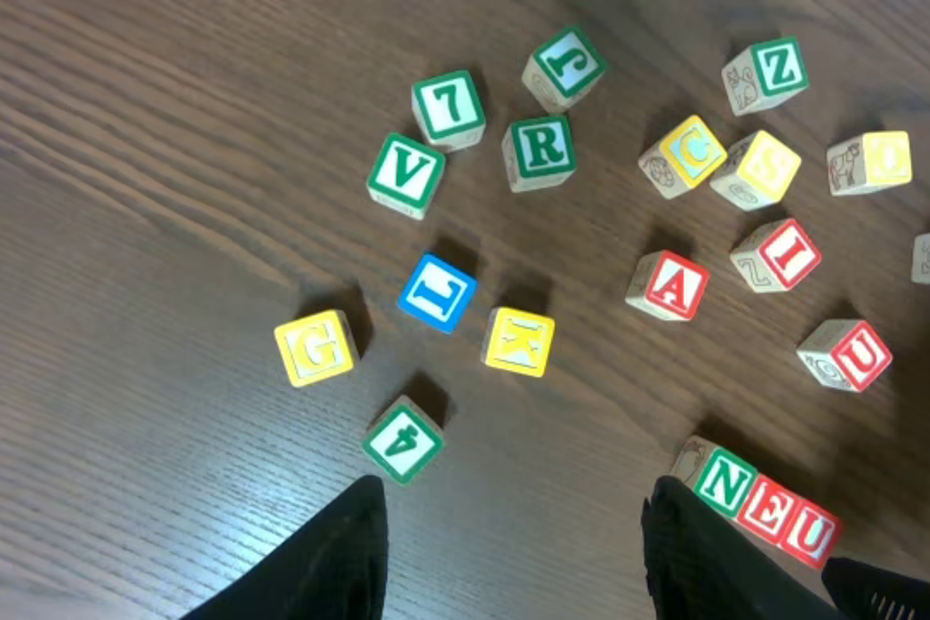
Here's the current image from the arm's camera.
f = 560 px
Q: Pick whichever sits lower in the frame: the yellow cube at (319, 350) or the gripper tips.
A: the gripper tips
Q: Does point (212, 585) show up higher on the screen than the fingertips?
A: nope
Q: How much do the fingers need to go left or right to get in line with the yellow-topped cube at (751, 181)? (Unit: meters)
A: 0.130 meters right
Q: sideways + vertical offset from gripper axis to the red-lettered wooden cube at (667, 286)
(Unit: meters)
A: 0.082 meters right, 0.045 meters down
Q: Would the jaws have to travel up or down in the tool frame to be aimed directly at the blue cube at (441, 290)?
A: down
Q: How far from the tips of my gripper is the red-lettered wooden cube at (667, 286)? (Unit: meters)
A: roughly 0.219 meters
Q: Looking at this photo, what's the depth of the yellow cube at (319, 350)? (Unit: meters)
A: roughly 0.264 meters
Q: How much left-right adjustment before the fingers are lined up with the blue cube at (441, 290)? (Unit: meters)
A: 0.034 meters left
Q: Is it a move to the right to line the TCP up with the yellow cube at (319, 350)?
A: nope
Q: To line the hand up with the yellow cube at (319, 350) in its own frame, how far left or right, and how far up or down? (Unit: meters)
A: 0.090 meters left, 0.061 meters down
